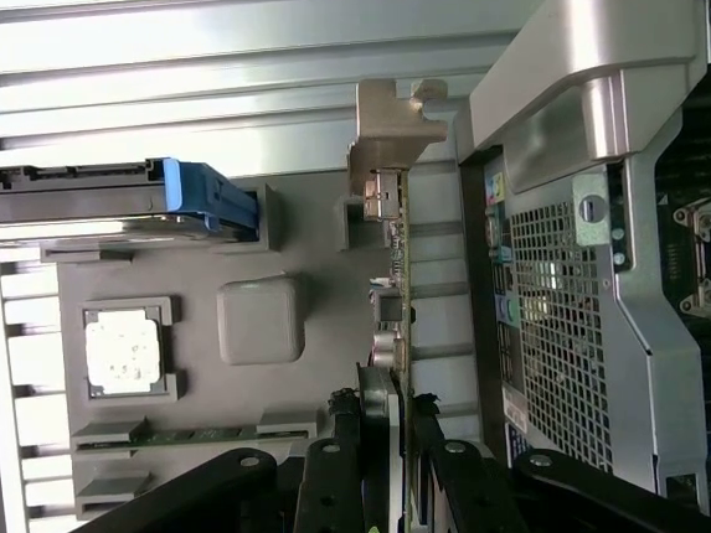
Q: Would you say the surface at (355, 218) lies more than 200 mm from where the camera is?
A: yes
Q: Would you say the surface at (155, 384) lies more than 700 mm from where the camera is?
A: no
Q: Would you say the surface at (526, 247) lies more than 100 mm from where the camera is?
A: yes
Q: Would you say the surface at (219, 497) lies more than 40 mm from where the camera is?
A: yes
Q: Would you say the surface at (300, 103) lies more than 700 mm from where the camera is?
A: no
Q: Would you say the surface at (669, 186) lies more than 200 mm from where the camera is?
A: yes
